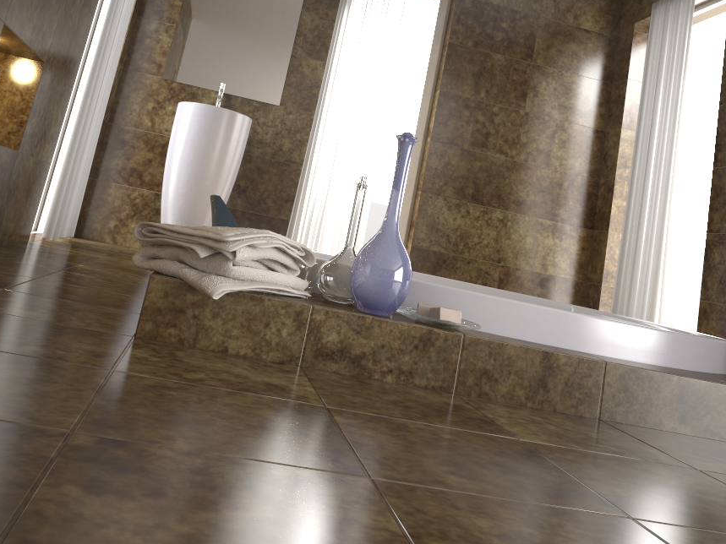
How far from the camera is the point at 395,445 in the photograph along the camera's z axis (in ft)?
3.59

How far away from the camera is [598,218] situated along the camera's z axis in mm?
5128

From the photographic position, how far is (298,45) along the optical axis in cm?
468

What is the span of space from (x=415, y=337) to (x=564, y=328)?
0.42 m

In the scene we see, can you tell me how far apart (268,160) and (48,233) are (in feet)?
5.25

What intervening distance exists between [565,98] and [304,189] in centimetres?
199

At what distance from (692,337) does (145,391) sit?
145cm

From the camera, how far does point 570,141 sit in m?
5.11

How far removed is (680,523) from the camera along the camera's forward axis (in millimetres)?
1017

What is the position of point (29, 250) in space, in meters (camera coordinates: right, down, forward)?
(-1.30, -0.09, 2.90)

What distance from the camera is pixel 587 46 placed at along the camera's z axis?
5.10m

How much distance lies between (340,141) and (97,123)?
1.55 metres

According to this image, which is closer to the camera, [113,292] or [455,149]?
[113,292]

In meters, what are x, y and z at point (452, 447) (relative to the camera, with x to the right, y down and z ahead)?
(0.13, 0.25, 1.16)

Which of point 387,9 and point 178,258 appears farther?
point 387,9

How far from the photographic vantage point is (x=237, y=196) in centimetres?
467

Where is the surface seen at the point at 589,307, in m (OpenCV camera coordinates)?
(1.52, 0.22, 5.11)

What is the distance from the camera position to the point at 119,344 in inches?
55.0

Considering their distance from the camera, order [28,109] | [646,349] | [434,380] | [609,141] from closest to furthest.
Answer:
[434,380], [646,349], [28,109], [609,141]

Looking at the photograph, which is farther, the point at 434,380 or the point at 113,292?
the point at 113,292

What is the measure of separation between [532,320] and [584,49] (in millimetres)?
3885

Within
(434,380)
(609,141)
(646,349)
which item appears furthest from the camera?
(609,141)

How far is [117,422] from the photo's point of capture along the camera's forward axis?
918 mm
